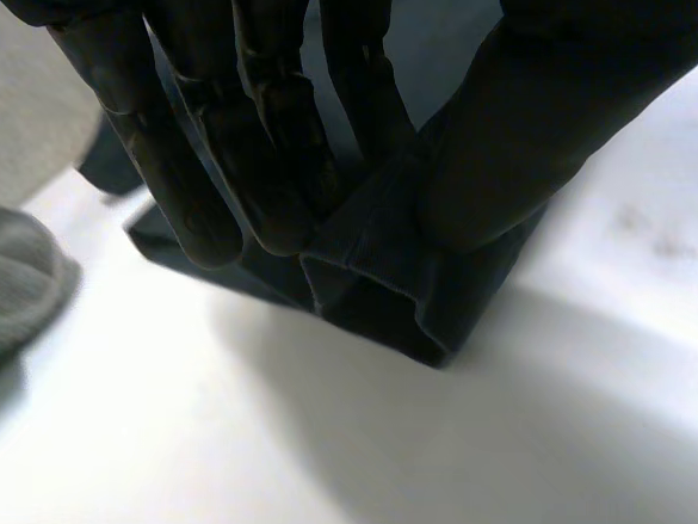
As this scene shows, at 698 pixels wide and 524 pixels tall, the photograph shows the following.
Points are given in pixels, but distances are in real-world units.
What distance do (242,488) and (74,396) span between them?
0.374 ft

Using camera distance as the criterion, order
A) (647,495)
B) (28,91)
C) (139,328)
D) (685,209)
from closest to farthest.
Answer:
1. (647,495)
2. (685,209)
3. (139,328)
4. (28,91)

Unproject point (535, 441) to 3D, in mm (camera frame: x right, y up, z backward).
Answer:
(51, -49, -129)

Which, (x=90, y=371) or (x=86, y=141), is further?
(x=86, y=141)

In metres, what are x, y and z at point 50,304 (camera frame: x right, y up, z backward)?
(-0.176, -0.025, -0.270)

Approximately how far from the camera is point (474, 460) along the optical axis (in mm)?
130

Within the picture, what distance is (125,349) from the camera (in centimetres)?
22.1

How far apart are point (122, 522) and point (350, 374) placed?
93mm

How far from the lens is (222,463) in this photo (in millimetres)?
158

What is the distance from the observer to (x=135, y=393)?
19.6 cm

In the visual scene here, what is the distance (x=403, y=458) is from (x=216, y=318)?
10.6 cm

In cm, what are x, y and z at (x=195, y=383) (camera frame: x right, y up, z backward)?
(-6.1, -4.8, -18.3)

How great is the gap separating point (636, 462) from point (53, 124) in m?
0.696

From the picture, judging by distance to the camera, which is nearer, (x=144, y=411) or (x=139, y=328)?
(x=144, y=411)

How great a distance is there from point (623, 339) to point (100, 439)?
19.4cm

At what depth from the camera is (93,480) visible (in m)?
0.174

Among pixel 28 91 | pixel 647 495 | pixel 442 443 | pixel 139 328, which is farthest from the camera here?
pixel 28 91

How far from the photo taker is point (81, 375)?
0.734 feet

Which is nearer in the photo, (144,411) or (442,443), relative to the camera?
(442,443)

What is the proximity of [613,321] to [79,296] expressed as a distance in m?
0.285

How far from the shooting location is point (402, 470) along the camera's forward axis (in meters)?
0.135

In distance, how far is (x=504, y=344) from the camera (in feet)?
0.492

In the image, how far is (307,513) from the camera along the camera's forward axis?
13.7 cm
